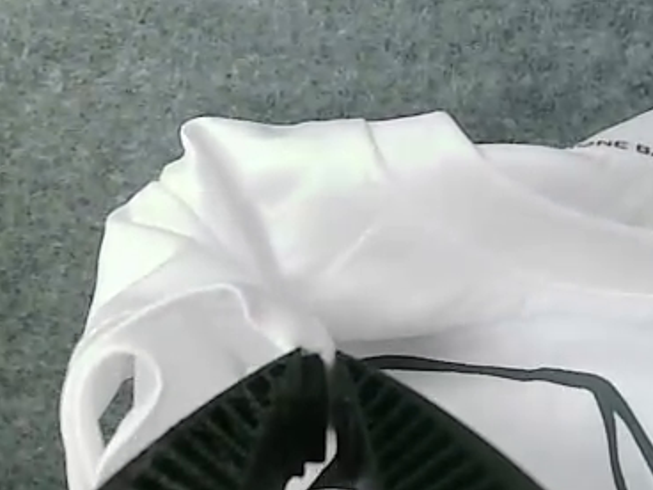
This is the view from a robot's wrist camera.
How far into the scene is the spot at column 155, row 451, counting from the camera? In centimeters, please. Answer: 10.5 centimeters
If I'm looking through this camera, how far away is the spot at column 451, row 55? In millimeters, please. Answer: 193 millimeters
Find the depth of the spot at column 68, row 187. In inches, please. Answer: 9.1 inches
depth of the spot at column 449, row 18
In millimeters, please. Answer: 192 millimeters
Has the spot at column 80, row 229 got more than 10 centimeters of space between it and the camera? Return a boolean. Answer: True
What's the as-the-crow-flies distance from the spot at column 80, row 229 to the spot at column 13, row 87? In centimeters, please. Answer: 4.5 centimeters
